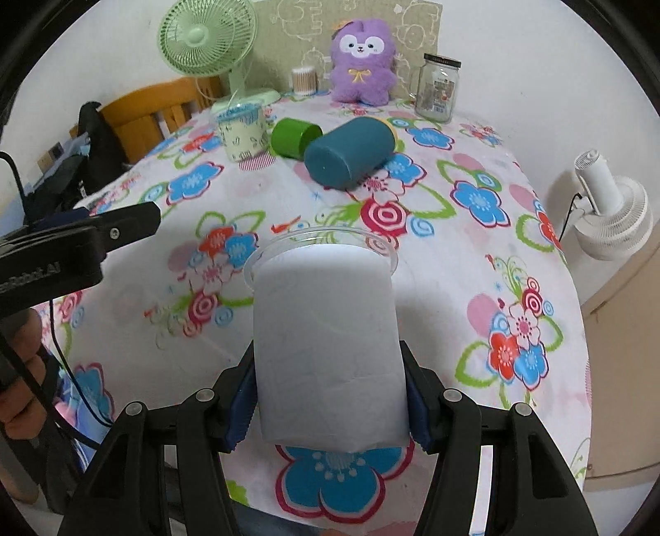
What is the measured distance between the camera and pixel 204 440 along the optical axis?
0.175 feet

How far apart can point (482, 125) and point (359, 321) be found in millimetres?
598

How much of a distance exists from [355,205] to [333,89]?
382mm

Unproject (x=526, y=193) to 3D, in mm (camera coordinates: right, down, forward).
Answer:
(292, -129, 273)

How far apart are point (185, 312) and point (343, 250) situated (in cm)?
15.7

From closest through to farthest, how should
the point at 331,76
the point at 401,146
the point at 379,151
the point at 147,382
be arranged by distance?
the point at 147,382
the point at 379,151
the point at 401,146
the point at 331,76

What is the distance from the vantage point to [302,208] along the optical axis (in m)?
0.244

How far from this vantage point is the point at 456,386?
0.146 metres

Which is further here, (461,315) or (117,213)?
(461,315)

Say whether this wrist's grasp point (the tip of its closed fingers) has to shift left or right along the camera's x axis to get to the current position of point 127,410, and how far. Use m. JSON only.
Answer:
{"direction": "left", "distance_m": 0.069}

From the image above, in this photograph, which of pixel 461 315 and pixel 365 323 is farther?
pixel 461 315

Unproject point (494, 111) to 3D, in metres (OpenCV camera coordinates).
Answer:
(0.411, -0.421, 0.421)

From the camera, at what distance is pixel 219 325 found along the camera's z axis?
0.177 m

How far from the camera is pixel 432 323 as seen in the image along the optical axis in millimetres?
173

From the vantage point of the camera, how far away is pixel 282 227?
230mm

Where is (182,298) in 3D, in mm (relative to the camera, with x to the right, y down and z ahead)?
(-124, 14, 190)

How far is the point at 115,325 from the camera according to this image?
0.174 m

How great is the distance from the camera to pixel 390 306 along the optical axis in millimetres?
95

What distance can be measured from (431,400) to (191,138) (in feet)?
1.765

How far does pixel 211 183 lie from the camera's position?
0.282 metres

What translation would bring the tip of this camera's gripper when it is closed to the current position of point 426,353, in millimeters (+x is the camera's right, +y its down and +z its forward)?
(67, 14, 32)

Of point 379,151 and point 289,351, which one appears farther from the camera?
point 379,151

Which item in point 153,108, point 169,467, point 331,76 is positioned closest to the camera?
point 169,467

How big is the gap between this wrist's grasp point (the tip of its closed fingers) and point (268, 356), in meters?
0.050

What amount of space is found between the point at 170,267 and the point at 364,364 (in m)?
0.212

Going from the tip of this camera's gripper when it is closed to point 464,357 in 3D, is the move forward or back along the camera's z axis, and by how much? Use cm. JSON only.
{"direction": "forward", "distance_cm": 2.8}

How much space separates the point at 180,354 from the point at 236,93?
1.867 ft
